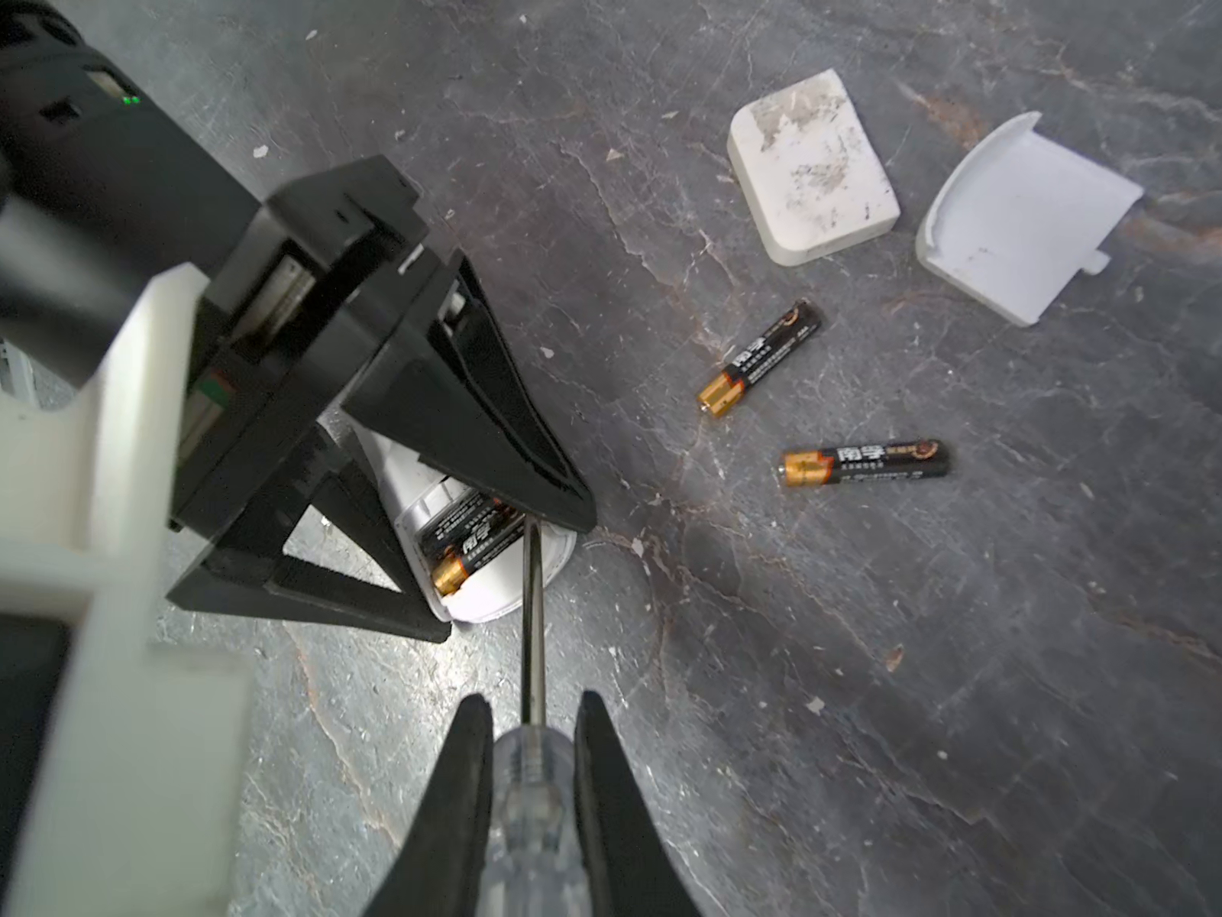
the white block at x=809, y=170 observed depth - 0.166 m
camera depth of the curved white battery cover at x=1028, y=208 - 0.155 m
